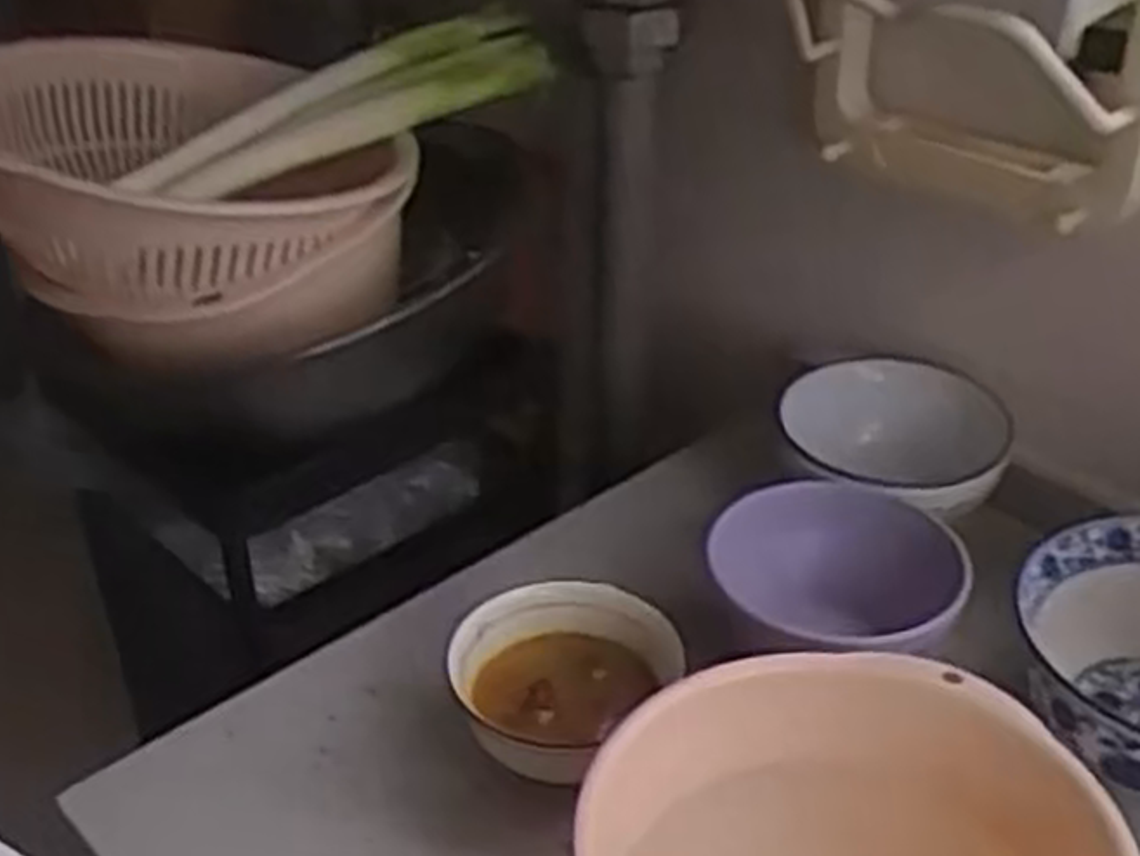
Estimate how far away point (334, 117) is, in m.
0.837
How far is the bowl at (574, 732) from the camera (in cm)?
71.8
